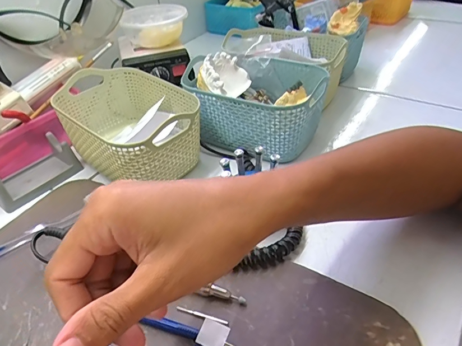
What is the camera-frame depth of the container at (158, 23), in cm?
55.2
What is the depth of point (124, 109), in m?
0.386
